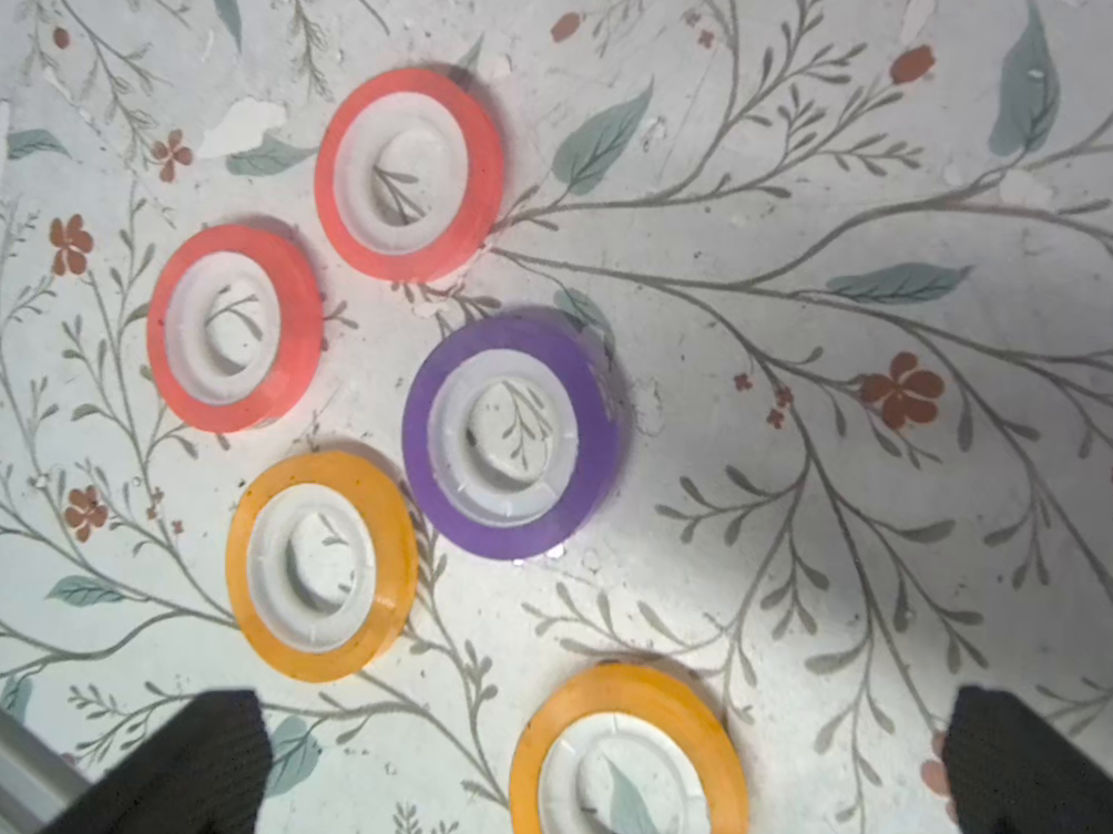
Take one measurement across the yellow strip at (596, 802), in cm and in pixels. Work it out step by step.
True size ~ 5.5 cm
Edges: (509, 790), (748, 824)
Size in pixels = sqrt((748 - 509)**2 + (824 - 790)**2) = 241 px
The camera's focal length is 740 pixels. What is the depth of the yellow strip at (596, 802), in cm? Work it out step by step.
Depth = focal length * true size / size in pixels = 740 * 5.5 / 241 = 16.9 cm
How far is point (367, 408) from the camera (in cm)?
20.3
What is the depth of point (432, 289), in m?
0.200
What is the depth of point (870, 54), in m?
0.169
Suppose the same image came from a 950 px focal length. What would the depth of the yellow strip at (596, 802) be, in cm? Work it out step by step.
Depth = focal length * true size / size in pixels = 950 * 5.5 / 241 = 21.7 cm
